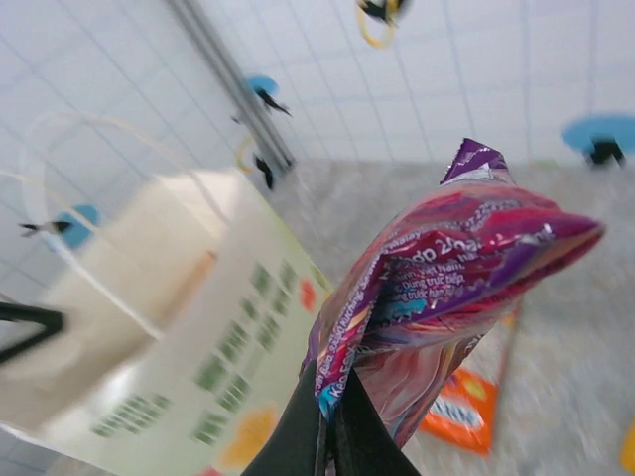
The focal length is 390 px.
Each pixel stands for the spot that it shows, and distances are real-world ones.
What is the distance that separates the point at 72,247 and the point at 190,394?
47.3 centimetres

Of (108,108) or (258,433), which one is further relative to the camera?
(108,108)

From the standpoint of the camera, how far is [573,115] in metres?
0.456

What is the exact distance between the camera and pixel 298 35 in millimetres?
580

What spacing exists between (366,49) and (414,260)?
535 mm

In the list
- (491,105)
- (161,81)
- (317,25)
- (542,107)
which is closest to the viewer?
(542,107)

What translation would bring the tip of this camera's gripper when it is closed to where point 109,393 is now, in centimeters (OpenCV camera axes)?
(-10.5, 4.1, 9.3)

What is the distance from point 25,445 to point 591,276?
0.776 metres

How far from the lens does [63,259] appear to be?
0.569 metres

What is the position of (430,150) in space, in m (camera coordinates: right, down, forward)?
(0.173, -0.141, 0.618)

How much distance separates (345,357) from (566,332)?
0.369m

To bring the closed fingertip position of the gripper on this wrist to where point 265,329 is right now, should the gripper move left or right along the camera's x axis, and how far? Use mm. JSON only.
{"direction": "left", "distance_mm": 40}

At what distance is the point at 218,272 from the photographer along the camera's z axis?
0.747ft

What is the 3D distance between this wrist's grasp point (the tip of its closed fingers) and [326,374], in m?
0.026

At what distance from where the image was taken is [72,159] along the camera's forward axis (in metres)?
0.560

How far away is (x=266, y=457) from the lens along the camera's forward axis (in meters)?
0.055

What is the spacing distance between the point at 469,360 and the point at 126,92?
0.608m

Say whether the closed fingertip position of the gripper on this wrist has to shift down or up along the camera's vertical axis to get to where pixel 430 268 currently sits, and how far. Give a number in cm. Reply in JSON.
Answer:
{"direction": "up", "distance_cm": 2.9}

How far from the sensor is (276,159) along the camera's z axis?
82.3cm

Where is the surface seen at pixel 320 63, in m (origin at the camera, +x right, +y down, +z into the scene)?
(-0.001, -0.271, 0.600)

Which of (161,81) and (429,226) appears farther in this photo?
(161,81)

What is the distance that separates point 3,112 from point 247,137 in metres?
0.391

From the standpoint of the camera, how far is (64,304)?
30.2cm

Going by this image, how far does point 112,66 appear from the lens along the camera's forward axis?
58.1 centimetres

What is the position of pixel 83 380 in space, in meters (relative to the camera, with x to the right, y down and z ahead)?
(-0.188, 0.112, 0.304)

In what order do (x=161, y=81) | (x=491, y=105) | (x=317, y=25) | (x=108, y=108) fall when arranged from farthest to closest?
(x=161, y=81), (x=108, y=108), (x=317, y=25), (x=491, y=105)

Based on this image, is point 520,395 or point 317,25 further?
point 317,25
